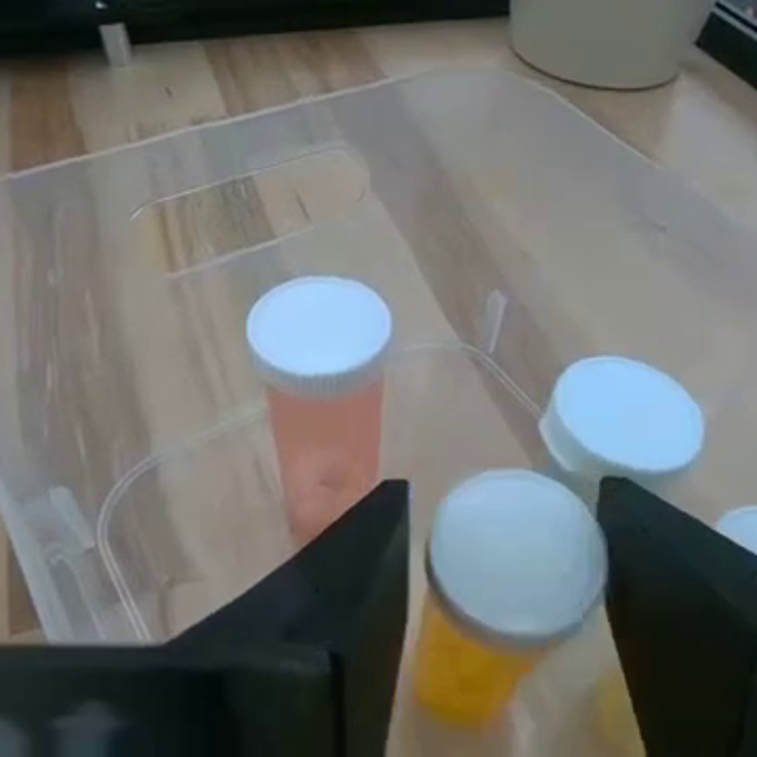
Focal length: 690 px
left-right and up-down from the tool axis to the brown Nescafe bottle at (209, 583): can't see any brown Nescafe bottle
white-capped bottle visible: yes
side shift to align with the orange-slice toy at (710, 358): not visible
